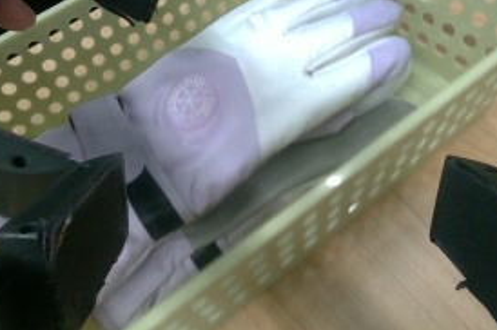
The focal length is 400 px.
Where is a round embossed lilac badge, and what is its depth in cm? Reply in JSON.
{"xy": [191, 100], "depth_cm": 20.5}
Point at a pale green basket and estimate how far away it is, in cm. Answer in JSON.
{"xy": [48, 67], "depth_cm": 26.2}
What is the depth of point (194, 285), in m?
0.14
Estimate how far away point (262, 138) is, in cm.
18.6
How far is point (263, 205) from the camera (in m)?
0.22
